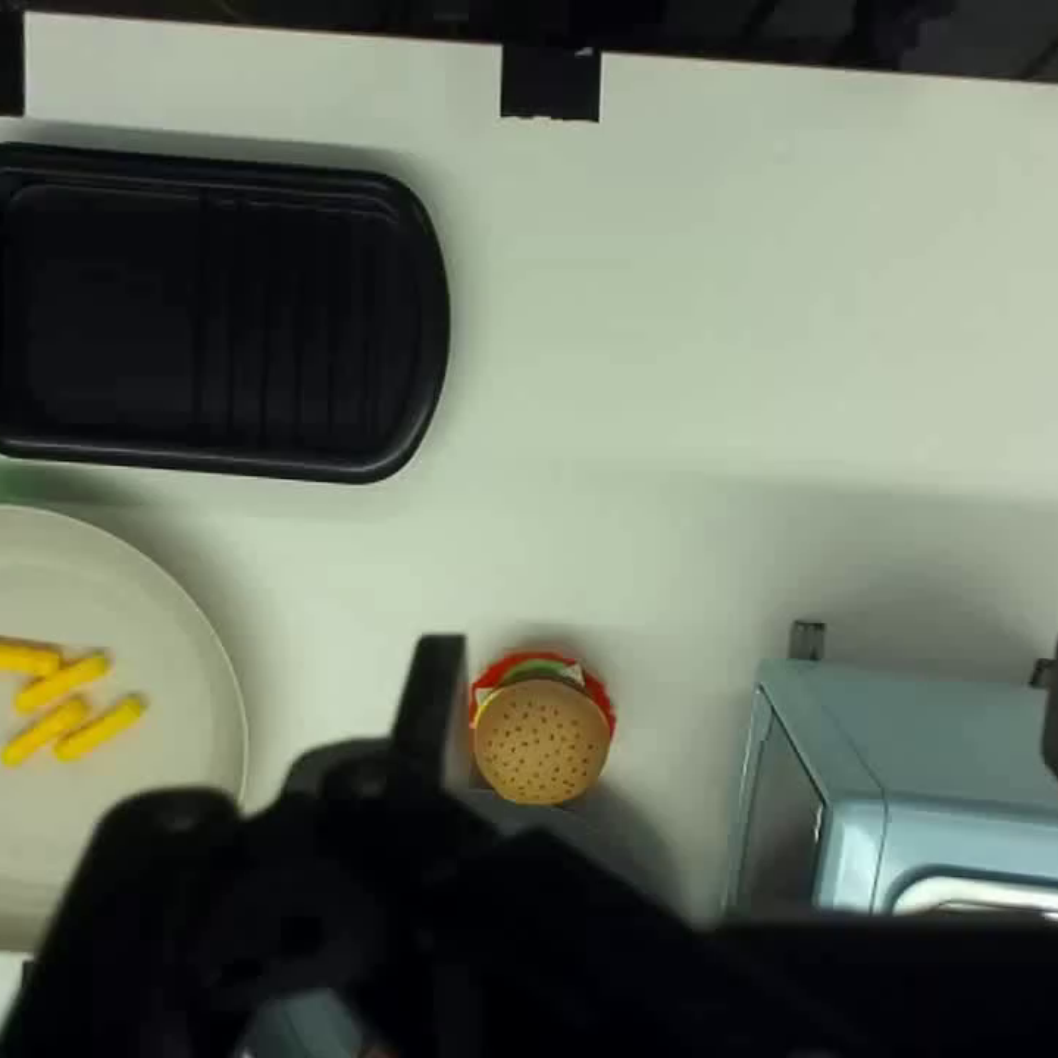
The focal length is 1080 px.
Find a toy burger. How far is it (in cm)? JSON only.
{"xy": [542, 722], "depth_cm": 53.6}
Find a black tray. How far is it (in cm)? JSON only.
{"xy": [190, 306], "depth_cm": 55.6}
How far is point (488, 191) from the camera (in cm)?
54.7
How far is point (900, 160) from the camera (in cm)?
54.0
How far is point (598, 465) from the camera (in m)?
0.571
